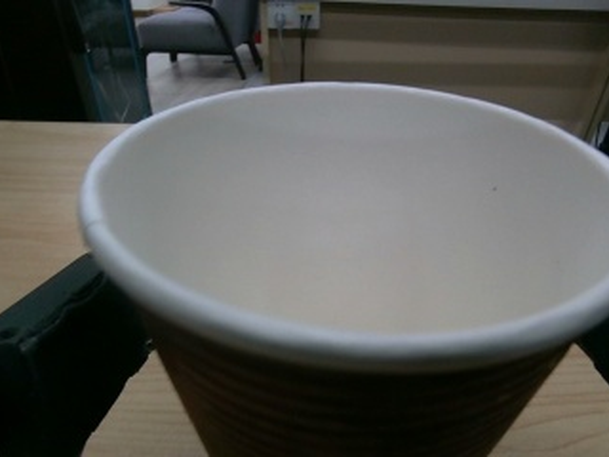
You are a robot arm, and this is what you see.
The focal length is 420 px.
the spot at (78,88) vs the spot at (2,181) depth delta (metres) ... 1.1
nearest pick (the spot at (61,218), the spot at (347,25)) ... spot at (61,218)
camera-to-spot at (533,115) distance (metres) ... 1.5
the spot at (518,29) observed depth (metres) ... 1.3
